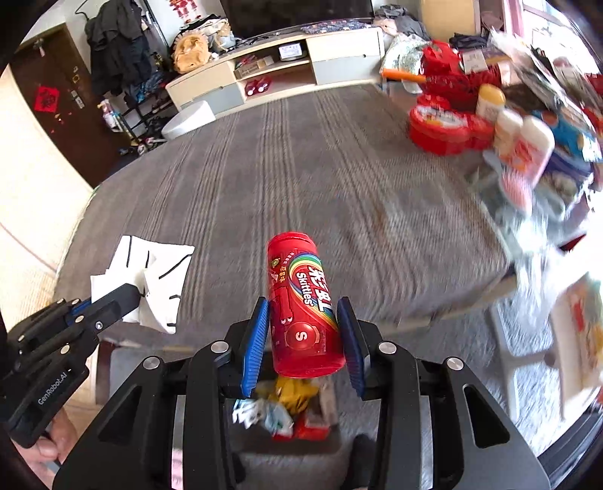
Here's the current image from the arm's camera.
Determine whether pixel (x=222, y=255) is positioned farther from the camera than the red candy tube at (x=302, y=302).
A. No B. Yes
B.
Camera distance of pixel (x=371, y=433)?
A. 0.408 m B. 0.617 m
A.
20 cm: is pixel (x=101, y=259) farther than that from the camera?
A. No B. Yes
B.
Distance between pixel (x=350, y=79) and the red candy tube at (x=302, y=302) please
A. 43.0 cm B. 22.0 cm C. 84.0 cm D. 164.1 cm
D.
